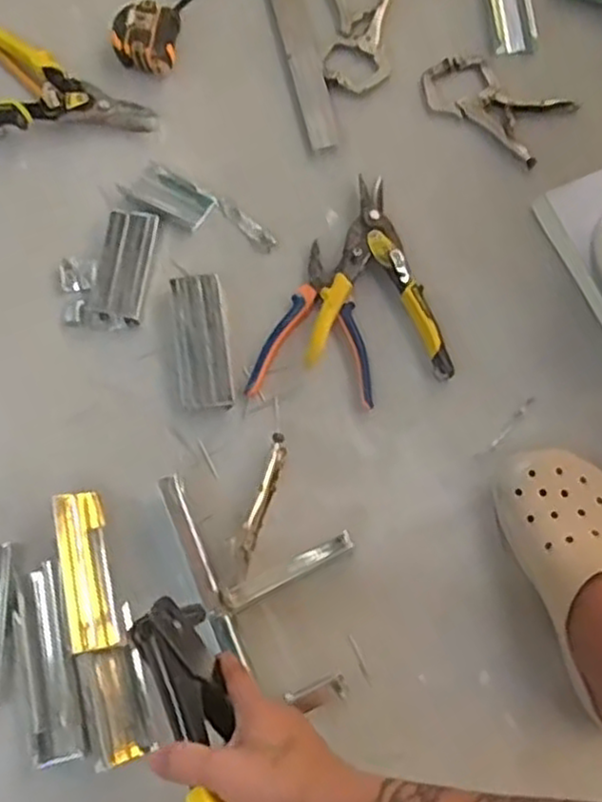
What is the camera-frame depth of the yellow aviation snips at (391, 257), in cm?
75.0
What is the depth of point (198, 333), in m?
0.732
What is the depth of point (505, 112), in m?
0.821
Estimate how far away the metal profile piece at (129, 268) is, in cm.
75.7
